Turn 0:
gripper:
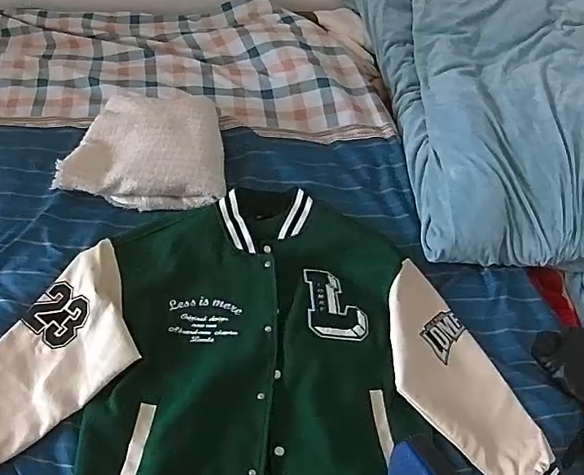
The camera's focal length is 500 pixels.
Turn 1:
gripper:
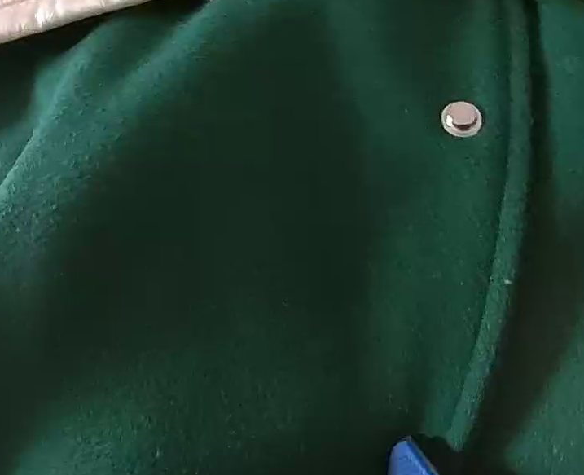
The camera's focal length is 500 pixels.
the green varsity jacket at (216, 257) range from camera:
117 mm
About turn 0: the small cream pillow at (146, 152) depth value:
979 mm
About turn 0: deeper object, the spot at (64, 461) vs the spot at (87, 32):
the spot at (87, 32)
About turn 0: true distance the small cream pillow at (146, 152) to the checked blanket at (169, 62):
413 mm
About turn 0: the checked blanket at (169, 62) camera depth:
1264 mm
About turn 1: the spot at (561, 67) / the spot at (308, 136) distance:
73 mm
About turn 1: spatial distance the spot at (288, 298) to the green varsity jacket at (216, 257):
20 mm
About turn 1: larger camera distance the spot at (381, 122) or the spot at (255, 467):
the spot at (381, 122)
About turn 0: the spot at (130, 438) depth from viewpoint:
676 mm
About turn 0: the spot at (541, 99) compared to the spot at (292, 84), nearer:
the spot at (541, 99)
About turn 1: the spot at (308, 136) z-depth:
123 mm
